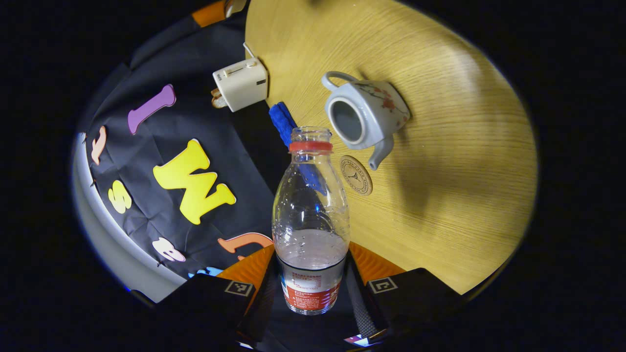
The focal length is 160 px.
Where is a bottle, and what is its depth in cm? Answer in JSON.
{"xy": [309, 214], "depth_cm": 9.2}
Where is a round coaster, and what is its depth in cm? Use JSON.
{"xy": [355, 174], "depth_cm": 30.6}
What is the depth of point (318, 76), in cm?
19.8
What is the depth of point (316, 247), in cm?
9.2
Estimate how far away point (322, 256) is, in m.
0.092
